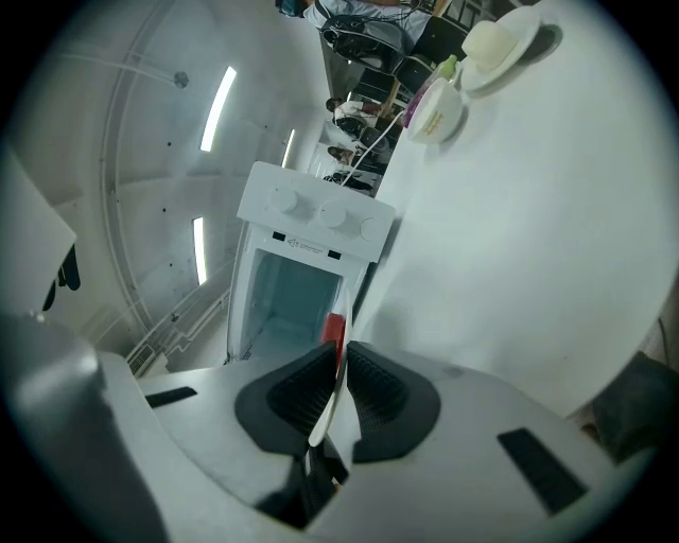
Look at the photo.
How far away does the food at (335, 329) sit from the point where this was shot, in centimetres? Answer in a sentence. Seen from the camera, the food at (335, 329) lies at a depth of 14.5 centimetres.
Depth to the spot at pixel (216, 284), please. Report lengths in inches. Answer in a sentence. The spot at pixel (216, 284) sits 132.2 inches from the camera.
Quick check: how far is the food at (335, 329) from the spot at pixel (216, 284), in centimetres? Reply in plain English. Straight-line distance, the food at (335, 329) to the spot at pixel (216, 284): 449.5 centimetres.
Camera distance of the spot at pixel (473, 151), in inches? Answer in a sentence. The z-distance from the camera to the spot at pixel (473, 151) is 4.5 inches.
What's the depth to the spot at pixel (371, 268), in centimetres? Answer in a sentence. The range from the camera to the spot at pixel (371, 268) is 32.5 centimetres.
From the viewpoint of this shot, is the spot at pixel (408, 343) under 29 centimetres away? yep
